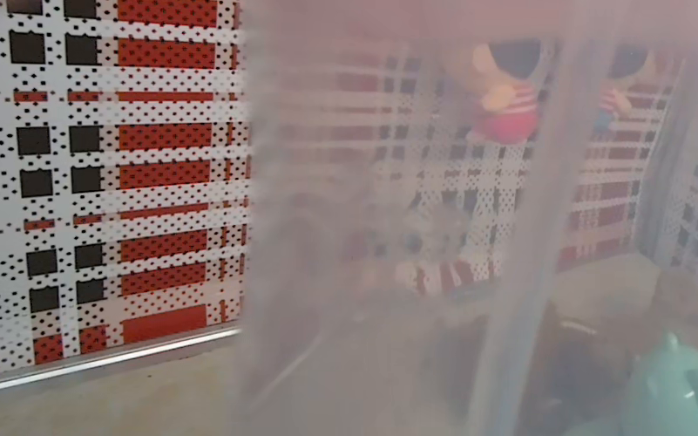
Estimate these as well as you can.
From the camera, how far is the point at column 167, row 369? 57.8 centimeters
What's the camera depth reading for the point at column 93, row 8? 50.7 centimeters
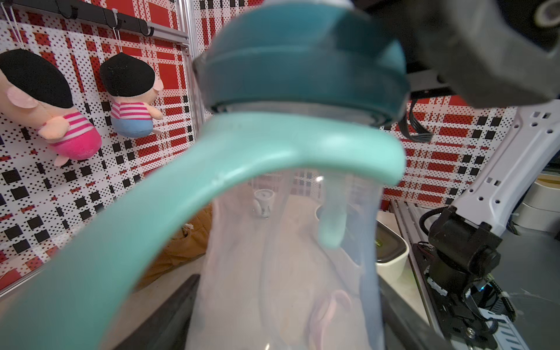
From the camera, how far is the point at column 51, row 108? 32.5 centimeters
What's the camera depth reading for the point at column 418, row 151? 60.1 centimeters
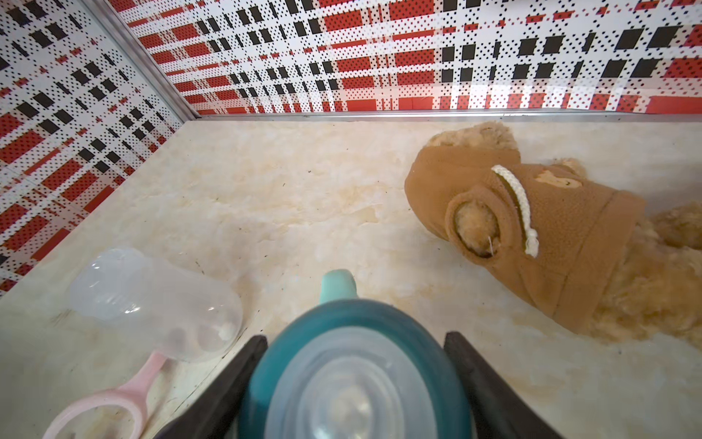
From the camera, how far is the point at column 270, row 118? 58.6 centimeters
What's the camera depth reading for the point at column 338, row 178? 39.6 centimeters
